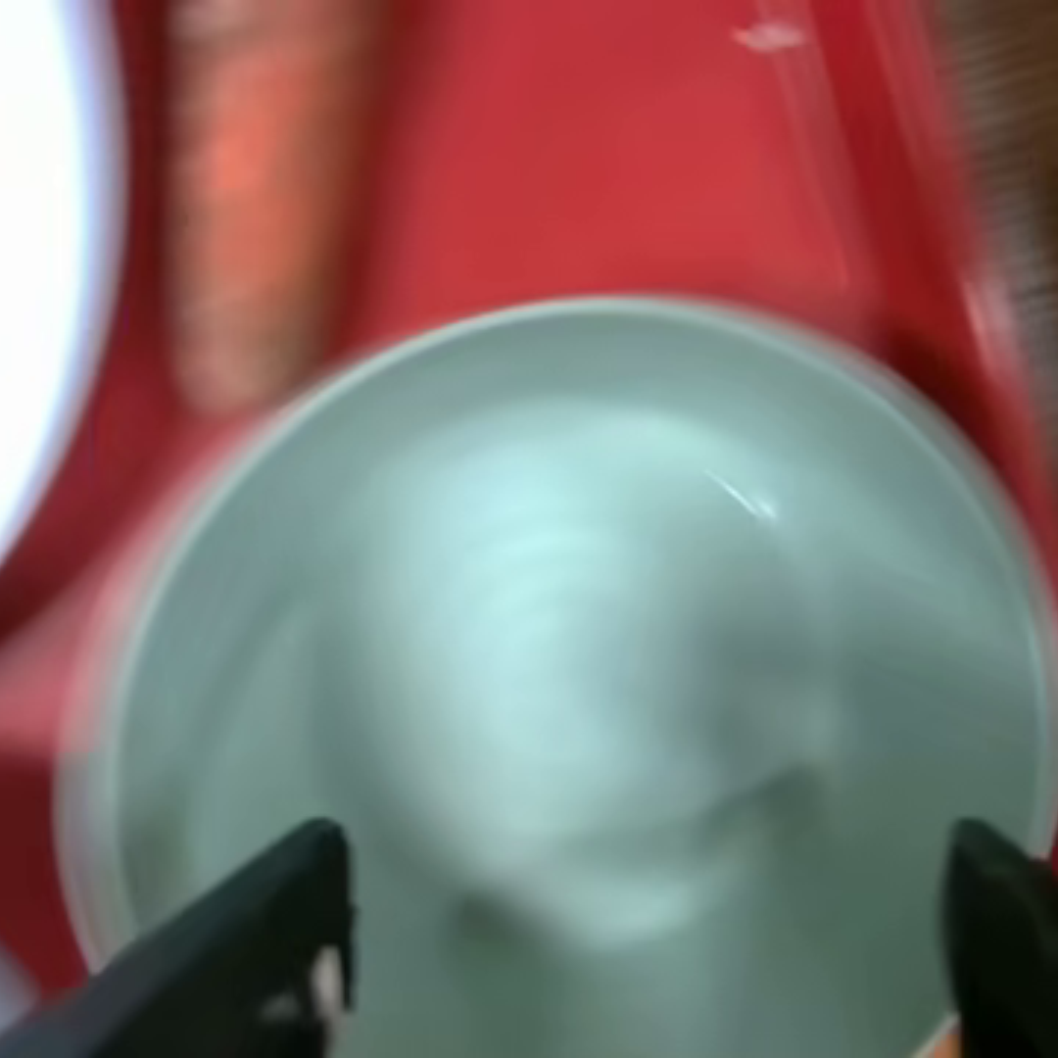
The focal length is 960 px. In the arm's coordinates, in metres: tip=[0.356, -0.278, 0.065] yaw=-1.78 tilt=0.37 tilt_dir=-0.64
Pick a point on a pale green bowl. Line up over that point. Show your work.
Pale green bowl: at (592, 648)
Spot straight below the gripper: (587, 693)
Offset right in the image ~ 0.001 m
Offset up in the image ~ 0.007 m
Image right, in the arm's axes = (cos(yaw), sin(yaw)) = (cos(-1.78), sin(-1.78)) = (-0.208, -0.978)
Image up, in the arm's axes = (-sin(yaw), cos(yaw)) = (0.978, -0.208)
Move = offset right * image right + offset up * image up = 0.001 * (-0.208, -0.978) + 0.007 * (0.978, -0.208) = (0.007, -0.002) m
Target = tip + move = (0.356, -0.278) + (0.007, -0.002) = (0.363, -0.280) m
Distance to move = sqrt(0.007**2 + (-0.002)**2) = 0.007 m
Lined up to begin with (within 0.02 m)? 0.007 < 0.02, so yes
